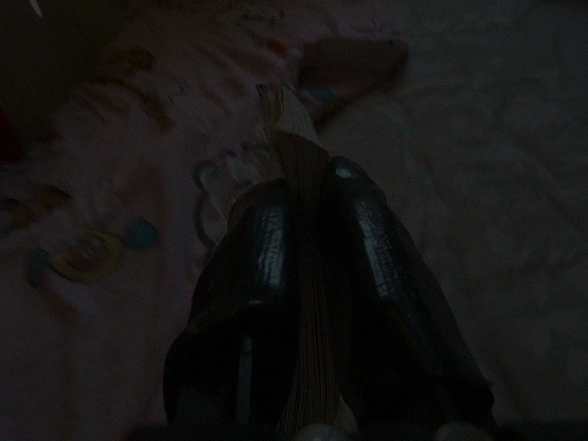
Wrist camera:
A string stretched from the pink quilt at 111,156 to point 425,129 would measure 47 cm.
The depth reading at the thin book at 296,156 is 9 cm.
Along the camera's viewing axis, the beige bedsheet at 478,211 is 42 cm out.
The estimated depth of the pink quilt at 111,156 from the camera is 54 cm.
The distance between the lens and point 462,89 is 59 cm.
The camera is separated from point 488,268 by 37 cm.
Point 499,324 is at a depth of 33 cm.
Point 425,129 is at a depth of 53 cm.
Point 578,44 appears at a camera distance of 62 cm.
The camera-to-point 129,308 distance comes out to 36 cm.
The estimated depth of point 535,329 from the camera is 33 cm.
